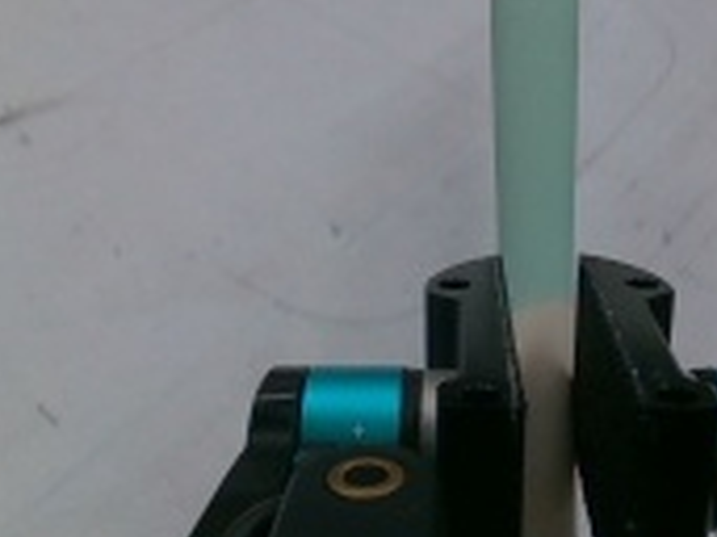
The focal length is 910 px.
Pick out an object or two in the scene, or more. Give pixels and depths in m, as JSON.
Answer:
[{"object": "pale green-handled spoon", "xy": [538, 106], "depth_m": 0.122}]

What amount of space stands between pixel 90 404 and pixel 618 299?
3.99 inches

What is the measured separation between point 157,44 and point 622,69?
117 mm

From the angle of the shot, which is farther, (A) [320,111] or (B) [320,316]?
(A) [320,111]

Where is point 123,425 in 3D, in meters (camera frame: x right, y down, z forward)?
(-0.039, 0.027, 0.159)

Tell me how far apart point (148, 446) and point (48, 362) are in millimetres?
26

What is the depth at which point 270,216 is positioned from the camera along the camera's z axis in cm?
19.3

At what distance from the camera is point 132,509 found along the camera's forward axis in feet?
0.49

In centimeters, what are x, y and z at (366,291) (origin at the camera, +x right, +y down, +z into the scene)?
(0.2, 0.5, 18.0)

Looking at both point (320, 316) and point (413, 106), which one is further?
point (413, 106)

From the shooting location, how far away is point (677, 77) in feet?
0.75

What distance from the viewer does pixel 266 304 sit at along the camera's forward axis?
177 millimetres

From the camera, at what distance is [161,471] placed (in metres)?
0.15

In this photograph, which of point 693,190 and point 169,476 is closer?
point 169,476

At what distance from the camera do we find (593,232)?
19.3 centimetres

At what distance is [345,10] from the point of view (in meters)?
0.24

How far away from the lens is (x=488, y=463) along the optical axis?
0.257ft

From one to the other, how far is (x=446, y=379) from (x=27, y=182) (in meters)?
0.14
